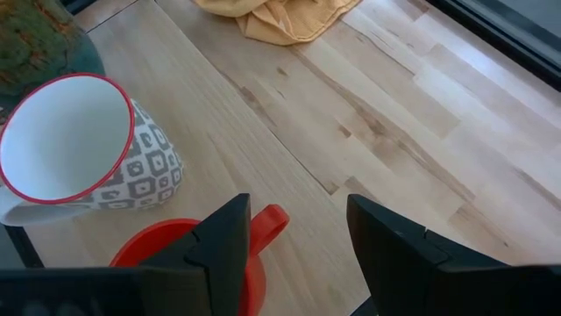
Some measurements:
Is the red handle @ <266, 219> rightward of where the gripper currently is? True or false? false
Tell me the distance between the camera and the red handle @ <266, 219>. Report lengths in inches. 6.9 inches
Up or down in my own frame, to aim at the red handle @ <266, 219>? down
